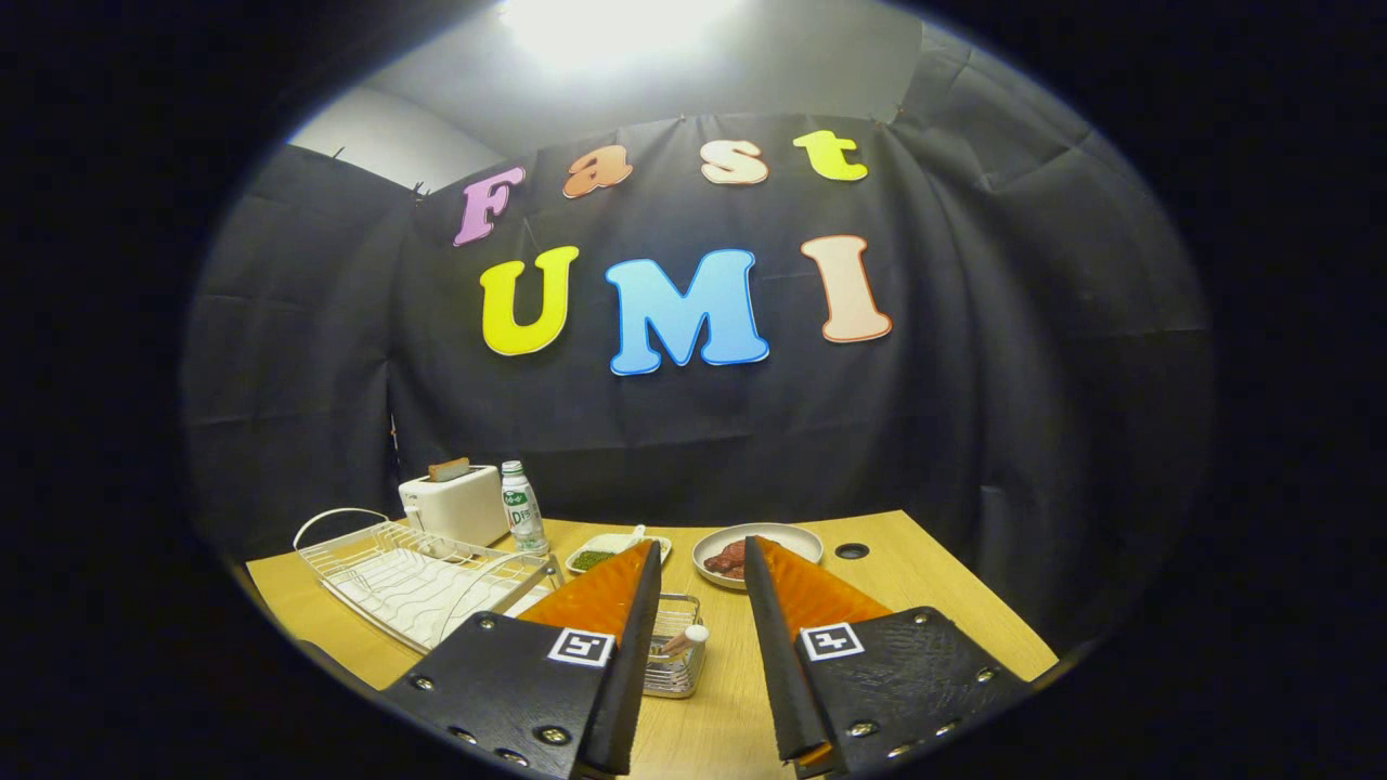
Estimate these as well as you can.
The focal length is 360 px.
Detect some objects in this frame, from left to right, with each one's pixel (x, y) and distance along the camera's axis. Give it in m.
white toaster: [468, 507], 0.504 m
yellow letter U: [502, 334], 0.787 m
white plastic bottle: [519, 499], 0.514 m
blue letter M: [717, 294], 0.752 m
red meat: [733, 557], 0.487 m

